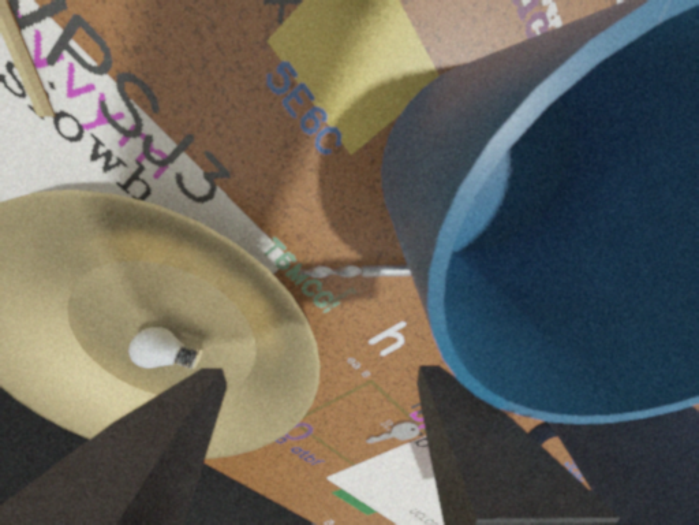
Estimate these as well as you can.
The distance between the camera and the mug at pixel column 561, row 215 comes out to 13.1cm.
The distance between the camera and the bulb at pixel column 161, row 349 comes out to 16.5cm.
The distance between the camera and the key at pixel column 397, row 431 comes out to 23.1cm.
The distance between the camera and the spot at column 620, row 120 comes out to 9.9cm.
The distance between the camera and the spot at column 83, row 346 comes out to 18.8cm.
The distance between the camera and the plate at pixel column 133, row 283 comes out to 16.5cm.
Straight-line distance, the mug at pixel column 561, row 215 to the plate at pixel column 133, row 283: 22.6cm.
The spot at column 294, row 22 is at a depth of 11.2cm.
